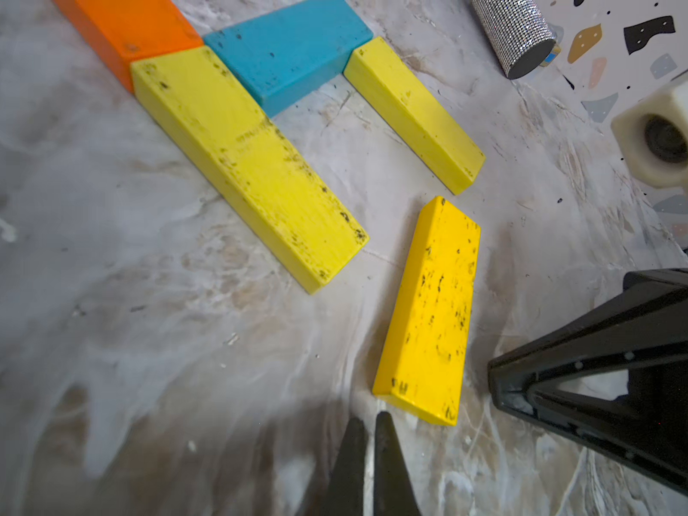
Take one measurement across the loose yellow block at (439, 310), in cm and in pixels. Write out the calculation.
True size: about 3.3 cm
Endpoints: (396, 300), (470, 318)
Size in pixels = sqrt((470 - 396)^2 + (318 - 300)^2) = 76 px
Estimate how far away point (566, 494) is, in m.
0.138
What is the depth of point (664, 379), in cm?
10.8
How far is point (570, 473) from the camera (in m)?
0.144
